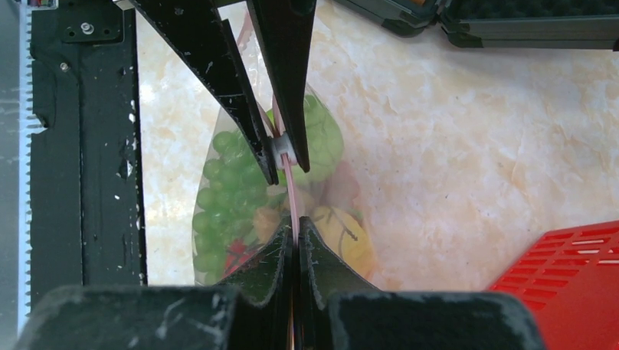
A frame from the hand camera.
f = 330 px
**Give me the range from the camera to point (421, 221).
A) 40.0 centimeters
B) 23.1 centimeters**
A)

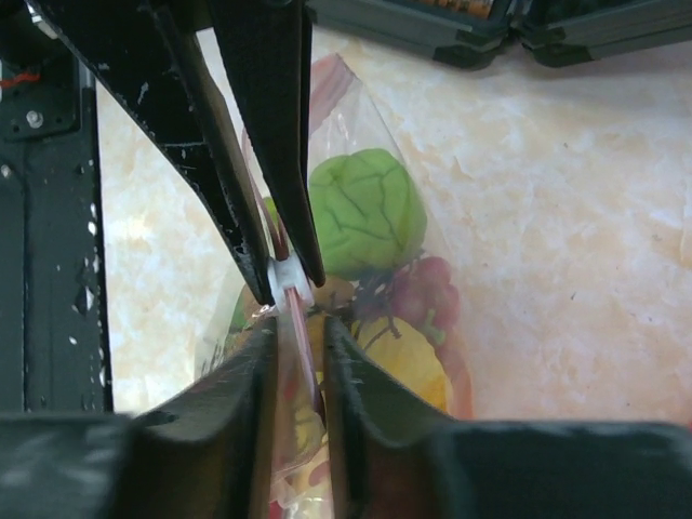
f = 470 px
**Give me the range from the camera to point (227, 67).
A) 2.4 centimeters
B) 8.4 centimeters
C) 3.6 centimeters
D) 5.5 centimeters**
B)

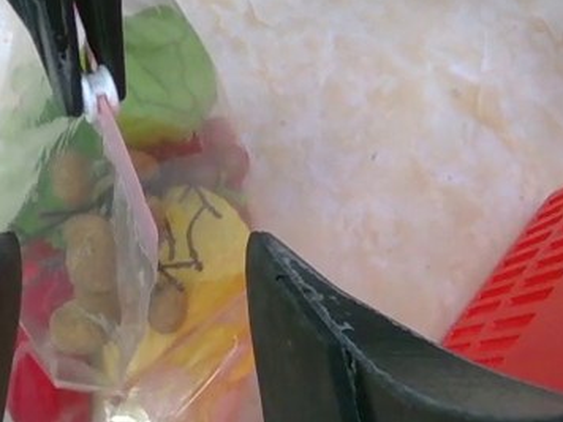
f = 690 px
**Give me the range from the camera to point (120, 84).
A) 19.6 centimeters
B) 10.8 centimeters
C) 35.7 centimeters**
A)

